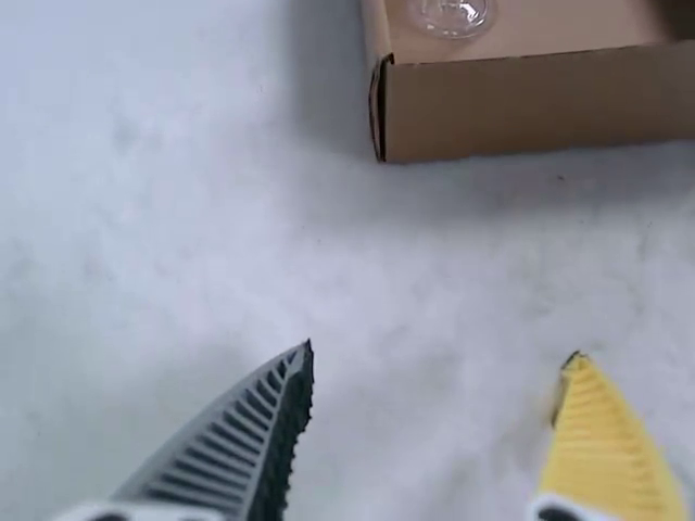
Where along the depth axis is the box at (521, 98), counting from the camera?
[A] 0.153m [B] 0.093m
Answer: A
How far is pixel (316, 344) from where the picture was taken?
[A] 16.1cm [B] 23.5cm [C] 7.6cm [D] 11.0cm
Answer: A
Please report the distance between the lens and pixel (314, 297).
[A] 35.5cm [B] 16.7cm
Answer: B
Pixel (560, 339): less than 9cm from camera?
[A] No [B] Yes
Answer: A
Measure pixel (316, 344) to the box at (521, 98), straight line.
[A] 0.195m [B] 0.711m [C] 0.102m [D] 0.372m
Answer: C
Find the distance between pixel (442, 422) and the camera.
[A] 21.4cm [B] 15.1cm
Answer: B
